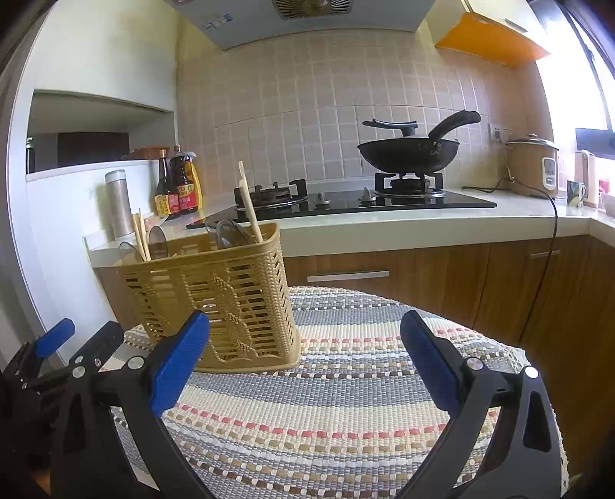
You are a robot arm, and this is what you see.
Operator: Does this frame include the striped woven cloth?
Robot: yes
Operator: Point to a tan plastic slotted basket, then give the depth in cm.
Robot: (227, 292), 20.0 centimetres
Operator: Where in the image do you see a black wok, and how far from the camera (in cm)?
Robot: (409, 152), 50.7 centimetres
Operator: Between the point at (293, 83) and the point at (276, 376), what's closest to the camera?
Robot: That would be the point at (276, 376).
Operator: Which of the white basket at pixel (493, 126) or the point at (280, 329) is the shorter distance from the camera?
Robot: I can't see the white basket here.
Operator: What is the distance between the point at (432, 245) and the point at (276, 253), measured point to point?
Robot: Looks like 28.5 centimetres.
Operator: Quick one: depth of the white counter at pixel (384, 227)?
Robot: Roughly 36.3 centimetres from the viewpoint.
